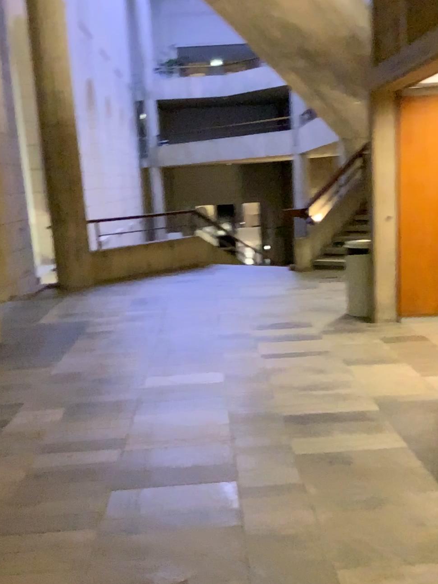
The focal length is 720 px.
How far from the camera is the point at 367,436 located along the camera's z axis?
374 cm

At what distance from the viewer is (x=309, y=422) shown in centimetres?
401

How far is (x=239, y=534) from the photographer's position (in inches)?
109

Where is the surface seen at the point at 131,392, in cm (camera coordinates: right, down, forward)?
(-58, 67, 476)

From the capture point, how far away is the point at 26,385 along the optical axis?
5004 mm

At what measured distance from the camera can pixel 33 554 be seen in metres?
2.72

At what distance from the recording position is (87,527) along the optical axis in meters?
2.92

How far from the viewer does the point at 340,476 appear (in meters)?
3.25

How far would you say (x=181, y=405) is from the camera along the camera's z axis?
14.6 ft

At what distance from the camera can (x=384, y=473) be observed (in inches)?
128
